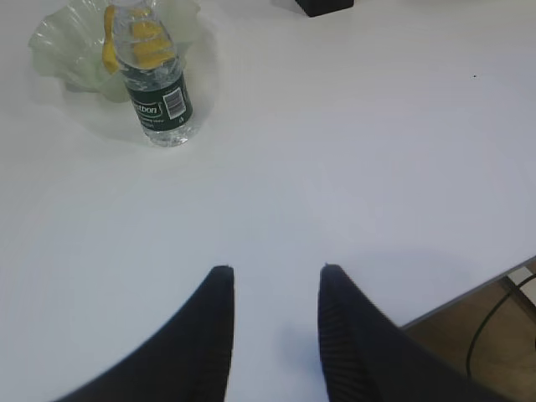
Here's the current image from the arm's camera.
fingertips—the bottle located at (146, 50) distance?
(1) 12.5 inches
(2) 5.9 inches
1
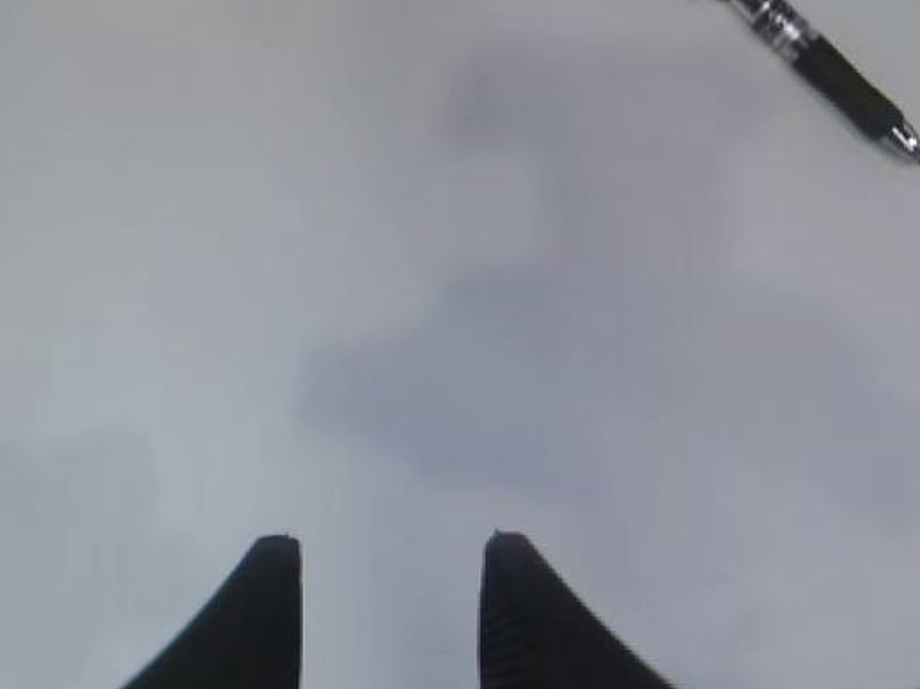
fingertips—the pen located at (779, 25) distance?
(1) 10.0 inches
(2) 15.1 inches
1
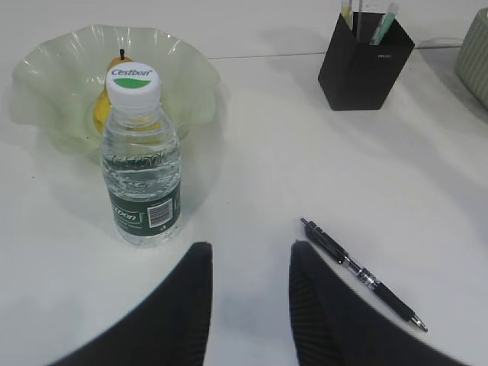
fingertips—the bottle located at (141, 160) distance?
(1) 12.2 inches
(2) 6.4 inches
2
